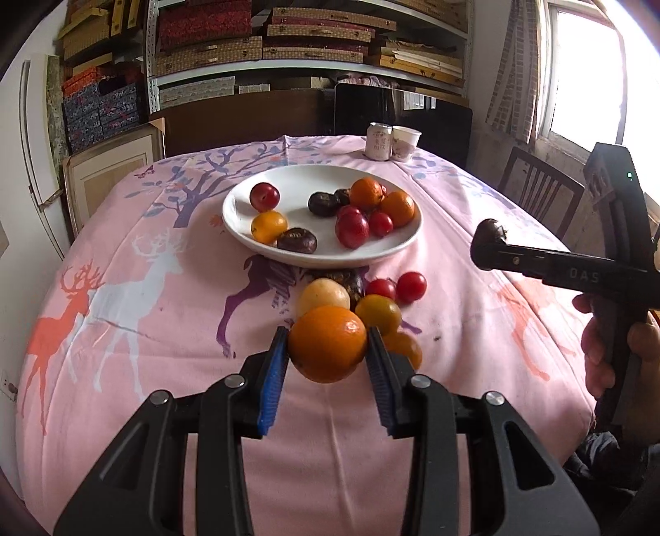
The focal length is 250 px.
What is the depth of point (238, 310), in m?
0.22
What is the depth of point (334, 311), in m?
0.11
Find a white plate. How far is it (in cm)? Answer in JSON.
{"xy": [296, 183], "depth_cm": 39.2}
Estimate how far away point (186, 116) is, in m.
0.93
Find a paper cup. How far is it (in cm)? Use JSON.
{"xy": [406, 138], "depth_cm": 53.5}
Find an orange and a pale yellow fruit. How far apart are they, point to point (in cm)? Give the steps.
Orange: at (328, 337), depth ≈ 10.4 cm
Pale yellow fruit: at (324, 291), depth ≈ 19.1 cm
Offset in the image plane ≈ 1.3 cm
Depth offset = 19.1 - 10.4 = 8.7 cm
Total distance = √(offset in the image plane² + depth offset²) = √(1.3² + 8.7²) = 8.8 cm
